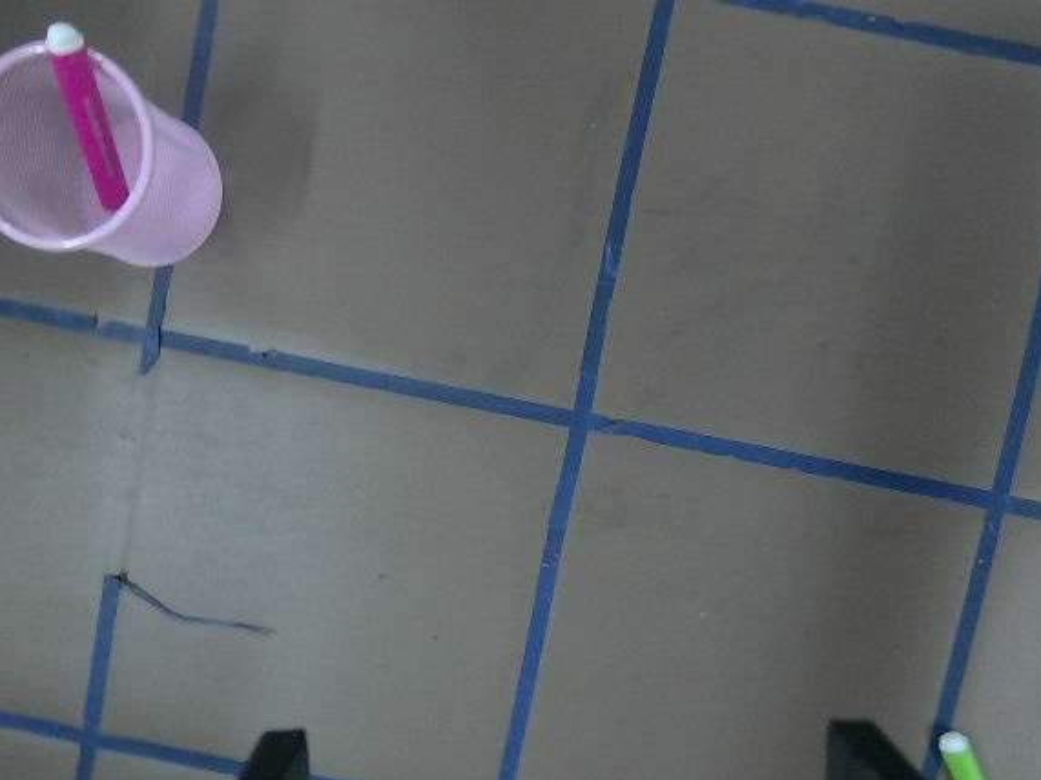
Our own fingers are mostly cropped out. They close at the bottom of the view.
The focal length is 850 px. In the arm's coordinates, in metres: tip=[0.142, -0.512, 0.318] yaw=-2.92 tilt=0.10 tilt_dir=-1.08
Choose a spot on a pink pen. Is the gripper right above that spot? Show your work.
Pink pen: pixel (64, 41)
Going straight down, the gripper lands at: (538, 528)
Gap right in the picture ≈ -0.190 m
Gap up in the picture ≈ 0.223 m
Picture right, in the arm's axes = (cos(yaw), sin(yaw)) = (cos(-2.92), sin(-2.92)) = (-0.976, -0.220)
Picture up, in the arm's axes = (-sin(yaw), cos(yaw)) = (0.220, -0.976)
Move = gap right * picture right + gap up * picture up = -0.190 * (-0.976, -0.220) + 0.223 * (0.220, -0.976) = (0.234, -0.176) m
Target = tip + move = (0.142, -0.512) + (0.234, -0.176) = (0.376, -0.688) m
Length of the move = sqrt(0.234^2 + (-0.176)^2) = 0.293 m
Lined up (within 0.02 m)? 0.293 >= 0.02, so no
